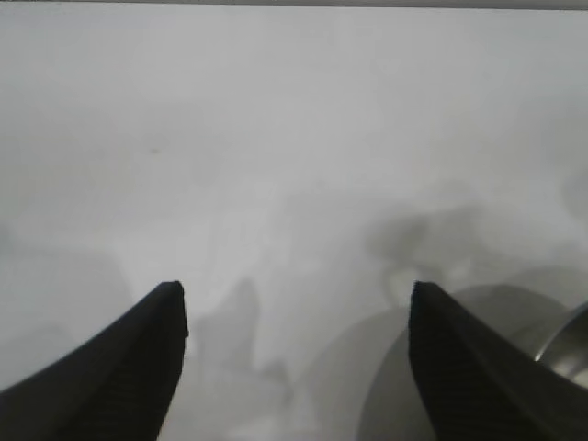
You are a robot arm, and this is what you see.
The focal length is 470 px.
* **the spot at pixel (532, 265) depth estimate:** 33.7 cm
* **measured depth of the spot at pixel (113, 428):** 7.8 cm
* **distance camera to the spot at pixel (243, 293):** 25.9 cm
